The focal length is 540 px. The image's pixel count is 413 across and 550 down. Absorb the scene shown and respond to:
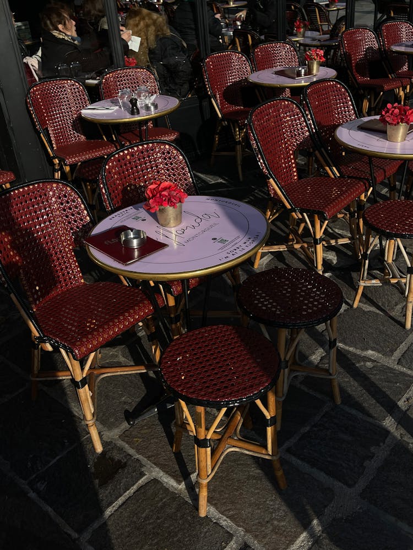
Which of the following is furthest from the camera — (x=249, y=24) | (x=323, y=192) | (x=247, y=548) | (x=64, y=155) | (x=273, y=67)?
(x=249, y=24)

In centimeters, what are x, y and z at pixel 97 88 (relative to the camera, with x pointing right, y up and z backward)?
(-113, 193, -557)

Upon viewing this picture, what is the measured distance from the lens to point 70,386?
3006mm

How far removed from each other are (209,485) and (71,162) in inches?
122

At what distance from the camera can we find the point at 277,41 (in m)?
6.32

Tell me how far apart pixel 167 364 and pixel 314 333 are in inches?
55.0

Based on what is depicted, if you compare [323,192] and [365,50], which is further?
[365,50]

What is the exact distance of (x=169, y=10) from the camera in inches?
246

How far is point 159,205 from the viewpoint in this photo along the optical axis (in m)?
2.50

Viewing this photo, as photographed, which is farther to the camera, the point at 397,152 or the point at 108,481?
the point at 397,152

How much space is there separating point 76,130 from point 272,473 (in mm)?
3807

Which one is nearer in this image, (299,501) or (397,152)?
(299,501)

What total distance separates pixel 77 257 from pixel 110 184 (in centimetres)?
154

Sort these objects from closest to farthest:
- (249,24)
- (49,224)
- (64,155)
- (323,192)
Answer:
(49,224)
(323,192)
(64,155)
(249,24)

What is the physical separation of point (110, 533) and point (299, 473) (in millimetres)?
831

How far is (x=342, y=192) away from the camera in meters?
3.56

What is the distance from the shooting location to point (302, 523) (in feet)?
7.00

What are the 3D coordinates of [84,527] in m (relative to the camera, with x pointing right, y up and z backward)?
(-0.50, -1.03, -2.20)

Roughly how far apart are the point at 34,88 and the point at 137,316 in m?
3.08

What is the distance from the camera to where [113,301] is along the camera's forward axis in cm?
266

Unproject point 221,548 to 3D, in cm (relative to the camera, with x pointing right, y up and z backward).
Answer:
(6, -105, -208)

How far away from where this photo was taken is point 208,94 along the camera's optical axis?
5.93 meters

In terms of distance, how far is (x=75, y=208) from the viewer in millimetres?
2961
